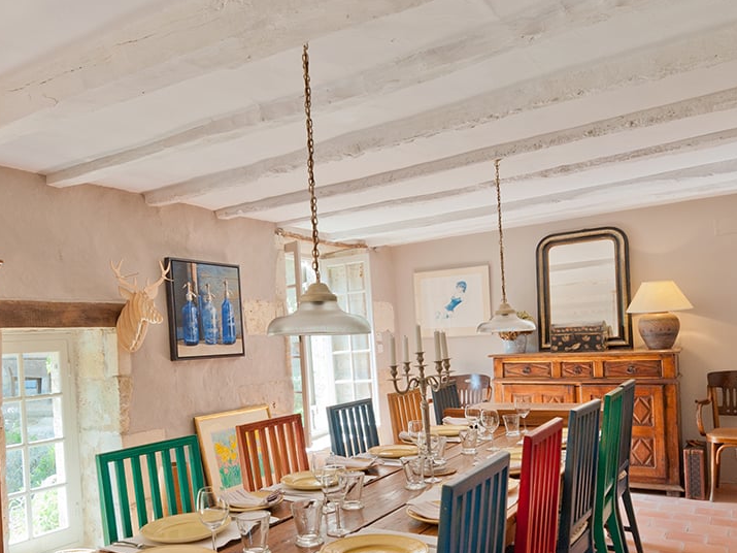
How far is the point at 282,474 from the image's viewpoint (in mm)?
2975

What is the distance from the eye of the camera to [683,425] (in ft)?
17.4

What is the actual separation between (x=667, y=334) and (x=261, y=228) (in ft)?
10.3

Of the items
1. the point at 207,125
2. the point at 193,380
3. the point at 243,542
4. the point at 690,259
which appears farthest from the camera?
the point at 690,259

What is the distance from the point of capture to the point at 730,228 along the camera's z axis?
5.24m

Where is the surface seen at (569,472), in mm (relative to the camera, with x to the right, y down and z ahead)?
(748, 748, 2458)

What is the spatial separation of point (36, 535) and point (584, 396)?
392 cm

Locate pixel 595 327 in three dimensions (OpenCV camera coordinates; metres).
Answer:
(1.86, 0.45, 5.53)

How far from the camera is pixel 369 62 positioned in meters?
2.45

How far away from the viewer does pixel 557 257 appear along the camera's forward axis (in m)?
5.78

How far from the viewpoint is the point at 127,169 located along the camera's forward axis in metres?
3.40

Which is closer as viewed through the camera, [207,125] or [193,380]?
[207,125]

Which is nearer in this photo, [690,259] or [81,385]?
[81,385]

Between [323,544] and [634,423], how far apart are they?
3.83 metres

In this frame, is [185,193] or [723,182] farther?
[723,182]

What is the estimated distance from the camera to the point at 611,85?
8.65 ft

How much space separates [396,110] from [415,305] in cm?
365

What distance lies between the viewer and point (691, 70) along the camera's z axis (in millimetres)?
2582

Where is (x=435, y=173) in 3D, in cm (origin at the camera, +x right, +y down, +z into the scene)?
(37, -58, 386)

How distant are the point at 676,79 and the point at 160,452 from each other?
2.57 metres

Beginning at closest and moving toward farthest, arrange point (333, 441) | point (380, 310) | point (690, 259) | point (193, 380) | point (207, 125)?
point (207, 125), point (333, 441), point (193, 380), point (690, 259), point (380, 310)

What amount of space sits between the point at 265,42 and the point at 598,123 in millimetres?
1924

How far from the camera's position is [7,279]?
10.4 ft
